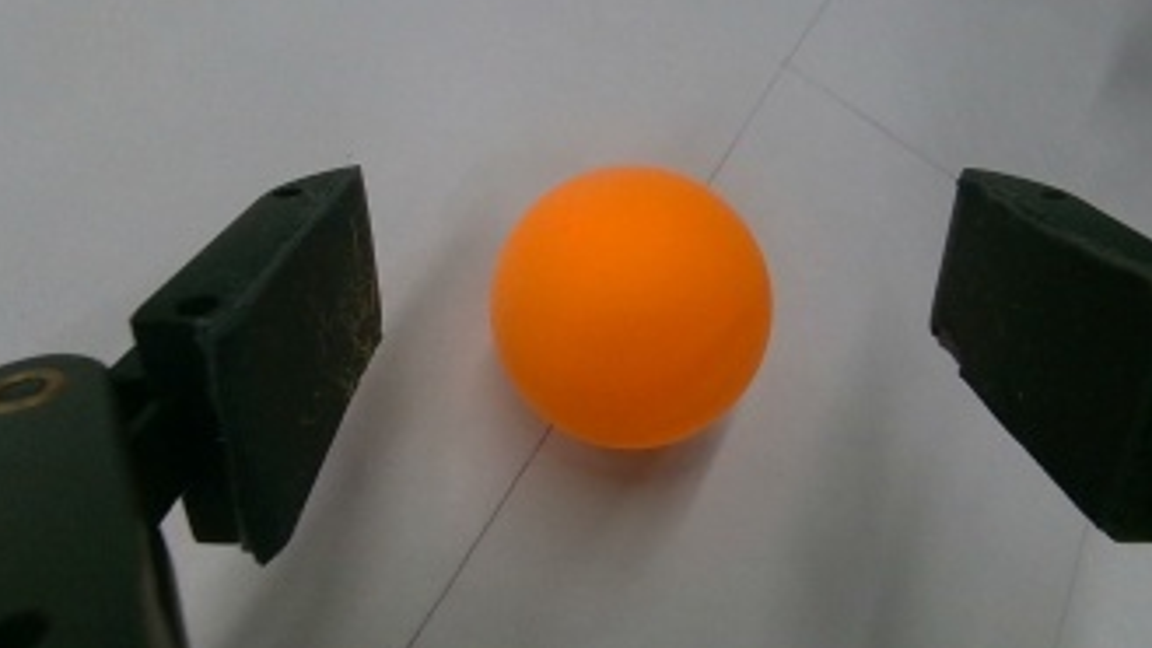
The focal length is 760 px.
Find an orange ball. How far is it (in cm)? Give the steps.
Pixel: (632, 299)
Edge pixels: (491, 308), (768, 308)
Apparent size = 768 - 491 = 277 px
Actual size ≈ 3.6 cm
Distance from the camera = focal length × actual size / apparent size = 760 × 3.6 / 277 = 9.9 cm
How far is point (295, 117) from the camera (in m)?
0.13
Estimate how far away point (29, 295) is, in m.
0.11
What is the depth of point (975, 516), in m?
0.13
